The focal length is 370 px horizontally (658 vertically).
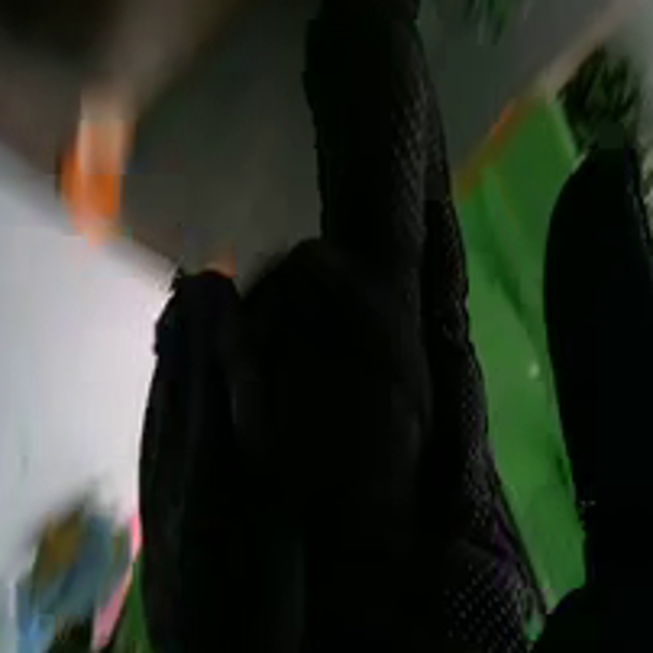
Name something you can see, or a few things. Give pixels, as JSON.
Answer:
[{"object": "greenery", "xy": [615, 98]}]

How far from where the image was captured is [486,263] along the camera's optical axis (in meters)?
1.34

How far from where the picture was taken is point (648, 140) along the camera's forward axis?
2.13 metres

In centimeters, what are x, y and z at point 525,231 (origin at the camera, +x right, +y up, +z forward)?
(75.1, 20.3, 133.9)

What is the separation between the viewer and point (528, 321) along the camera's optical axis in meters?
1.32

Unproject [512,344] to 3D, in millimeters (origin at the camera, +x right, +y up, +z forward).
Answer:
(688, -37, 1315)

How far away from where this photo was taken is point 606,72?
2128mm

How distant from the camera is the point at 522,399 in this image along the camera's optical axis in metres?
1.30

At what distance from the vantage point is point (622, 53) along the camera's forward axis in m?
2.08

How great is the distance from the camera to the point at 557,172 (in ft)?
4.40

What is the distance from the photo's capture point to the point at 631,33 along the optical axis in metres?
2.04
